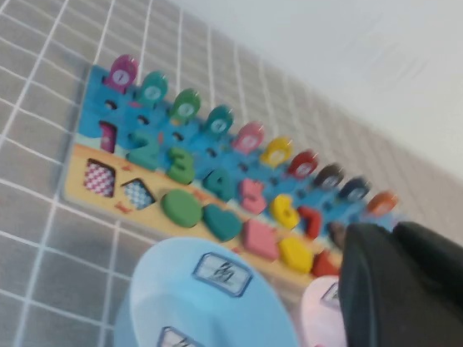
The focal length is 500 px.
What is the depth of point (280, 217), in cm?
47.3
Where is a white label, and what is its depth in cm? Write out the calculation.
Location: (215, 270)
Edge pixels: (200, 262), (246, 285)
Span in the image = √((246 − 200)² + (285 − 262)²) = 51 px
Physical span ≈ 3.6 cm
Distance = focal length × physical span ÷ span in the image = 500 × 3.6 ÷ 51 = 35.3 cm
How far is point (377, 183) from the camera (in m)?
0.695
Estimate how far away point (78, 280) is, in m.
0.316
